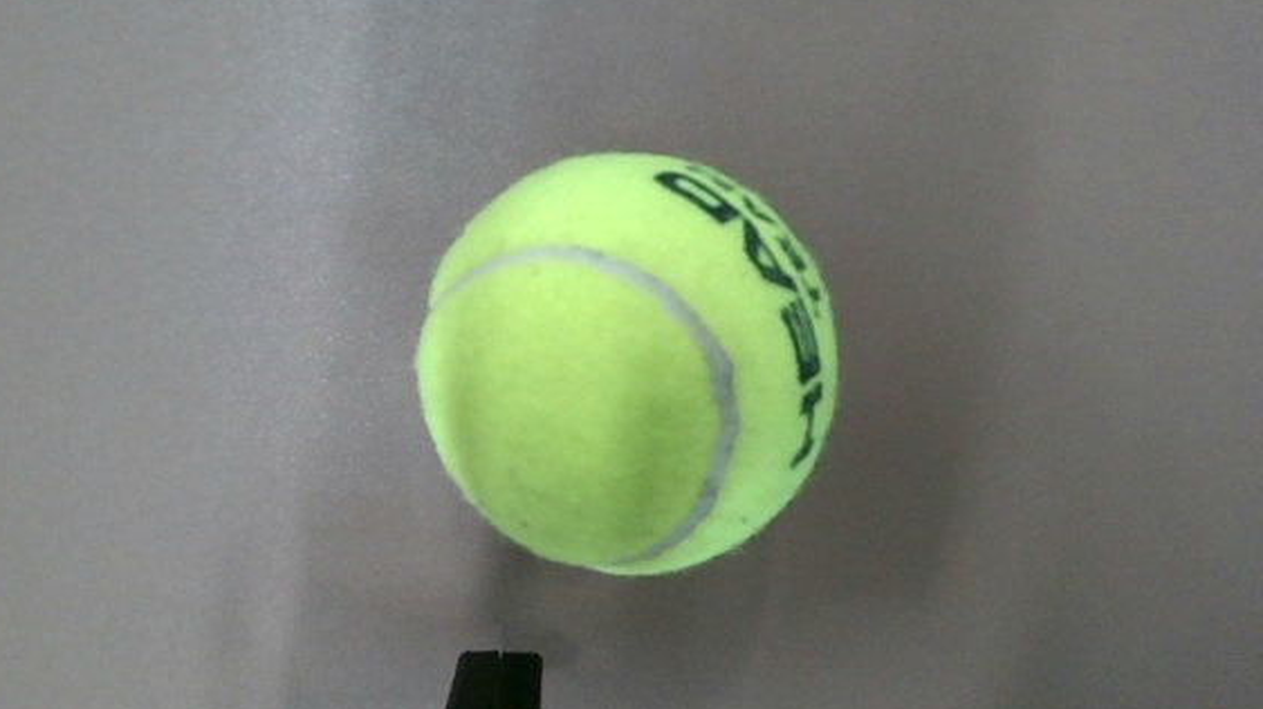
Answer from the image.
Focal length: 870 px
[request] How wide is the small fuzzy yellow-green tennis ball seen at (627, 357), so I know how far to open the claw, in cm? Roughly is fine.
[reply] Approx. 6 centimeters
